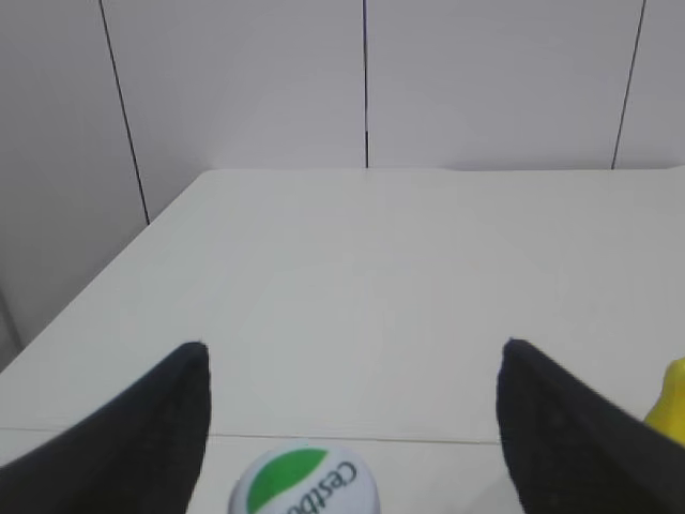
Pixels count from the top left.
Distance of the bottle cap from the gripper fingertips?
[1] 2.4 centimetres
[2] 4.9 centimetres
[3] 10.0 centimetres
[1] 2.4 centimetres
